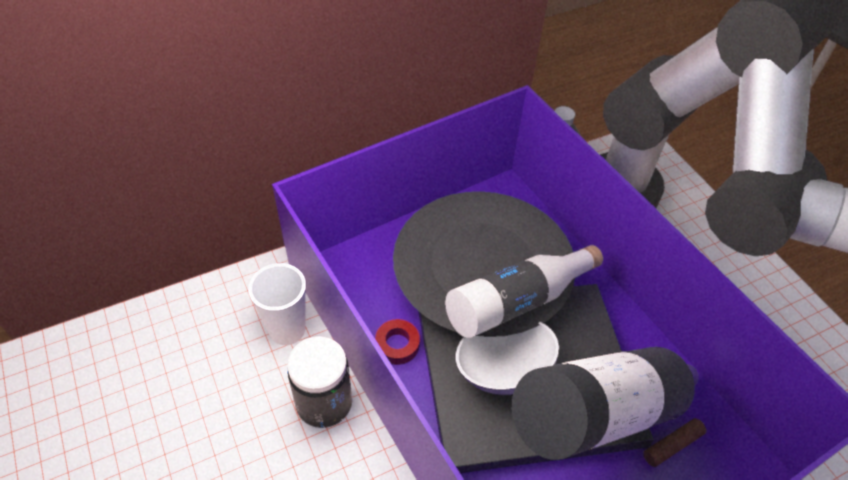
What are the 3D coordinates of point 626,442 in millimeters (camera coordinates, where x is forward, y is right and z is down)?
(835, 242, 242)

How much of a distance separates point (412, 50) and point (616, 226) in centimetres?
59.0

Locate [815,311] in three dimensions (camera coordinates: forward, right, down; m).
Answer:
(0.995, 0.557, 0.102)

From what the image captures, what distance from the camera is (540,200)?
1.105m

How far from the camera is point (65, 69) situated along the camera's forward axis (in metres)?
1.059

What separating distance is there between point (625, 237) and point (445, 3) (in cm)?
60.2

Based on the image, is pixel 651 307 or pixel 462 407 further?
pixel 651 307

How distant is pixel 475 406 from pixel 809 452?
38.6 cm

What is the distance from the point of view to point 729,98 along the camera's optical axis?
2322mm

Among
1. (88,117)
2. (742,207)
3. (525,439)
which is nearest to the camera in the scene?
(525,439)

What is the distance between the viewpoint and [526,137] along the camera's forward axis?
106.9cm

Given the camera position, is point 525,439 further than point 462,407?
No

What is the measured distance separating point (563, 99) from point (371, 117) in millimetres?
1058

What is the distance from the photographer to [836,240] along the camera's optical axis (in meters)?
0.778

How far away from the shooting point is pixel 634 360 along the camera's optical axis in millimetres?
762

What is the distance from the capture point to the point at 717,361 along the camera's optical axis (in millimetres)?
884

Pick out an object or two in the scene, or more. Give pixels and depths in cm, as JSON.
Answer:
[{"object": "bottle", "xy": [600, 399], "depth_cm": 67.1}]

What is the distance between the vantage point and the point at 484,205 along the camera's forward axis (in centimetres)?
101.3
